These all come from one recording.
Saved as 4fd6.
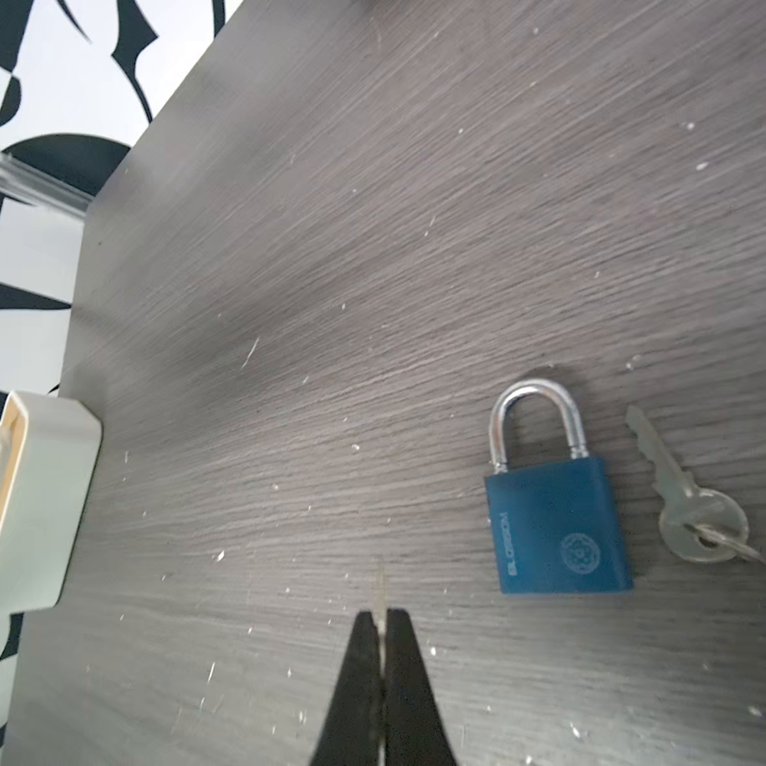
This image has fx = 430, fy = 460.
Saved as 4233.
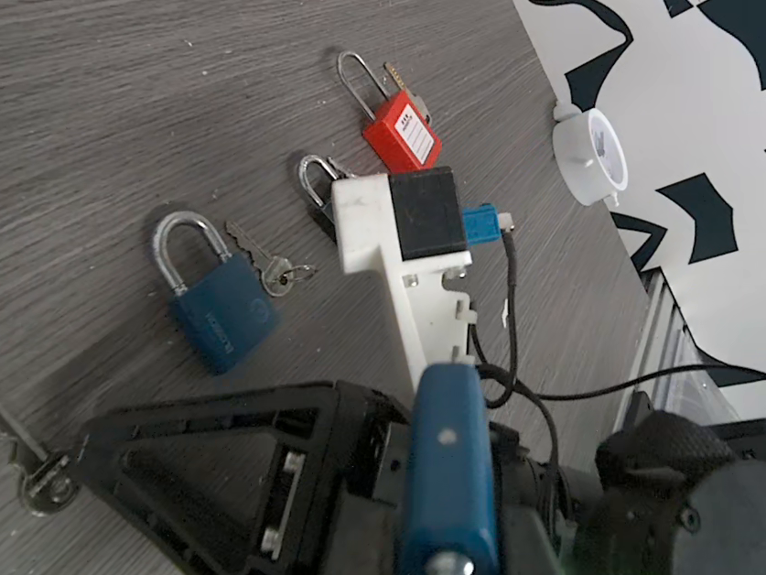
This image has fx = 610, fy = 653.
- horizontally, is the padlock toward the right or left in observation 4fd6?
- right
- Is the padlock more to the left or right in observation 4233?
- left
